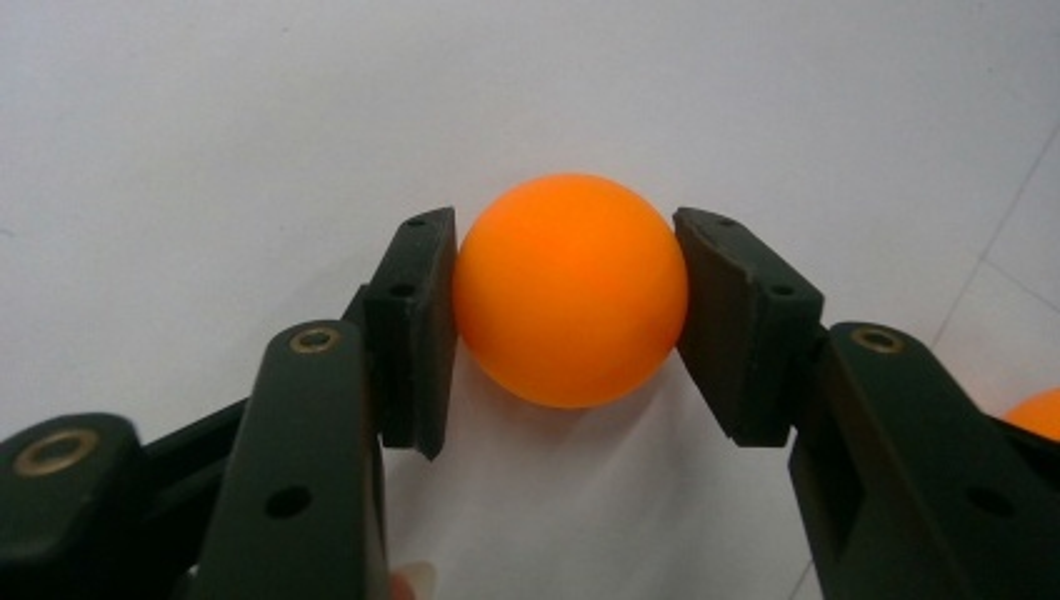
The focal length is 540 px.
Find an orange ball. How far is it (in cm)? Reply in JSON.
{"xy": [568, 278], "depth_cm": 8.1}
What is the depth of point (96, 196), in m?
0.113
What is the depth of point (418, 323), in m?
0.075
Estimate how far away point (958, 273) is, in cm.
13.1
